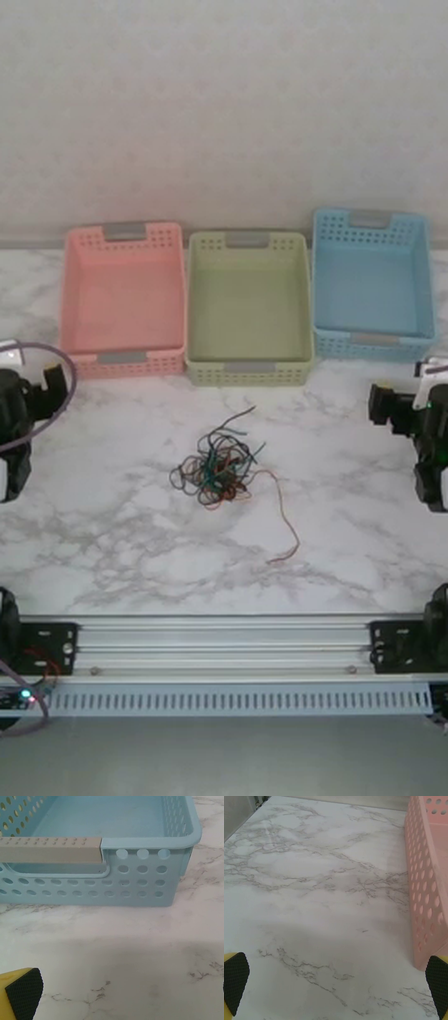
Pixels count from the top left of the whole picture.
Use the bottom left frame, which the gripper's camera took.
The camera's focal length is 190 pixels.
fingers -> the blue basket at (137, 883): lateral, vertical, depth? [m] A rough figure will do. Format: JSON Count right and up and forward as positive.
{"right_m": 0.00, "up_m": 0.02, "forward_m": 0.08}
